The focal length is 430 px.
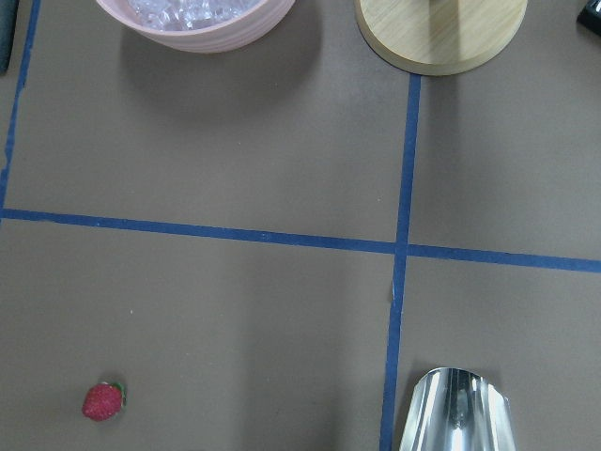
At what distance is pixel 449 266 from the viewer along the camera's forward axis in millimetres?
368

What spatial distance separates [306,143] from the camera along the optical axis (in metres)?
0.398

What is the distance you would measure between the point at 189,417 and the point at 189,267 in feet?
0.438

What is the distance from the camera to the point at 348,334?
0.374 meters

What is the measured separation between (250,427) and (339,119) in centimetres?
28.4

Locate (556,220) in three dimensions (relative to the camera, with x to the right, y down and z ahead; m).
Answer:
(0.211, -0.003, 0.359)

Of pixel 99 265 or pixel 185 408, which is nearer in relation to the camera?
pixel 185 408

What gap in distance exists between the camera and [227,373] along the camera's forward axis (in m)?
0.386

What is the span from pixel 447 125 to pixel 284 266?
0.190m

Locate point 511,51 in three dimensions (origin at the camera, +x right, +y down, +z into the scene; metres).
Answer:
(0.184, -0.152, 0.380)

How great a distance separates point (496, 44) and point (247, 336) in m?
0.334

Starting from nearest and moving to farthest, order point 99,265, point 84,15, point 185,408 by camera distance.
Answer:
point 185,408
point 99,265
point 84,15

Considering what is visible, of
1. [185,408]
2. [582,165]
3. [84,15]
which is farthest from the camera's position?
[84,15]

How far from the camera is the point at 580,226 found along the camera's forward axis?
0.356 metres

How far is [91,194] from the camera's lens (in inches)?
16.76

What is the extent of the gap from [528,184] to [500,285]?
0.088m

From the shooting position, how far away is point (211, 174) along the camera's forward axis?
409mm

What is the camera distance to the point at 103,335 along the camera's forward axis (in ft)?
1.338

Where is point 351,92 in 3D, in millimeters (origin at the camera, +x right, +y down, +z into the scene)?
(46, -120, 397)

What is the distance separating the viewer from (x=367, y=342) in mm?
371

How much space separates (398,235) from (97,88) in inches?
13.03

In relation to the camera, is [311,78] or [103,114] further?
[103,114]

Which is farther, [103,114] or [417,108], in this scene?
[103,114]
